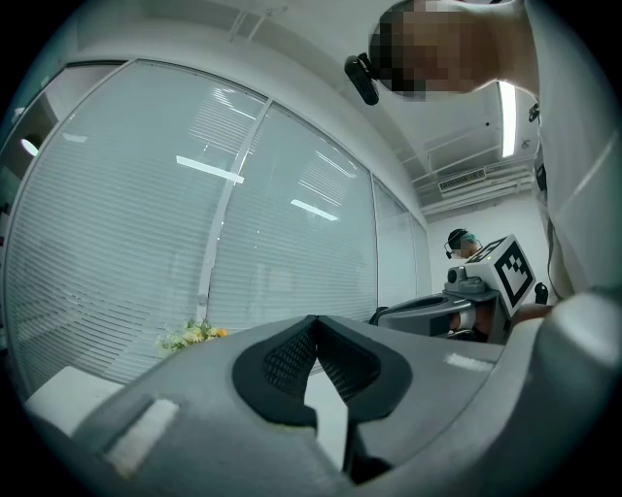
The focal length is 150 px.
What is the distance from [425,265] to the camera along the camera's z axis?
6.849 ft

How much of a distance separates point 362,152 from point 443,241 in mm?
2394

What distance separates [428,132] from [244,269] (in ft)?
9.125

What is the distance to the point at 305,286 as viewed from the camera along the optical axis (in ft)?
2.245

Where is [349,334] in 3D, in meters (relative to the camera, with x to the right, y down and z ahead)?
(0.021, 0.051, 0.076)

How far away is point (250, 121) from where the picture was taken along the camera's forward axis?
0.624 m

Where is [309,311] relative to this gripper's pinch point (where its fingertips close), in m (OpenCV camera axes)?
(-0.022, 0.259, 0.567)

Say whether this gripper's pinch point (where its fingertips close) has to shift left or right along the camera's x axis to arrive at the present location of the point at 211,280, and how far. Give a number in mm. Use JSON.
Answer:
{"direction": "left", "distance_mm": 363}

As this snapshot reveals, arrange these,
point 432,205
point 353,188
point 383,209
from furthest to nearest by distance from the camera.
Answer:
point 432,205 → point 383,209 → point 353,188

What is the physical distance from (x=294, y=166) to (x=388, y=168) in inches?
60.86

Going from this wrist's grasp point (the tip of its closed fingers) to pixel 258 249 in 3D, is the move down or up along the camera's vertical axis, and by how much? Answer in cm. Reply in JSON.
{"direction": "up", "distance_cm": 4.1}

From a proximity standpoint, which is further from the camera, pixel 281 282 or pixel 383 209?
pixel 383 209

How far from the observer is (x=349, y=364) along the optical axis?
70 millimetres

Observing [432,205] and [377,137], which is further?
[432,205]

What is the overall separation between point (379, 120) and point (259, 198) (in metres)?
2.232

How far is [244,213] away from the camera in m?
0.560

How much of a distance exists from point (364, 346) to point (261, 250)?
1.878ft

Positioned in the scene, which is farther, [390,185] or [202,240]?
[390,185]

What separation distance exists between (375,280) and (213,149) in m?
1.274

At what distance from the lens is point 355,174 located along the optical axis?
1127 mm

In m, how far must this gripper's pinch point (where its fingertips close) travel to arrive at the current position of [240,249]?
0.511

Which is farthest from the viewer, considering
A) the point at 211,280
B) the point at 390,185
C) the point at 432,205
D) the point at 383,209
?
the point at 432,205

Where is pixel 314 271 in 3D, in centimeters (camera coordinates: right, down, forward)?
(1.0, 12.3, 72.9)

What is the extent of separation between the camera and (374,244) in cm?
112.0

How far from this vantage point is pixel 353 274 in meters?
0.907

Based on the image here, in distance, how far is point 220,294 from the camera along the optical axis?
1.513 feet

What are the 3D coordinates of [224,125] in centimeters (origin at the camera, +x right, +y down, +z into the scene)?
(-43.6, -60.0, 53.5)
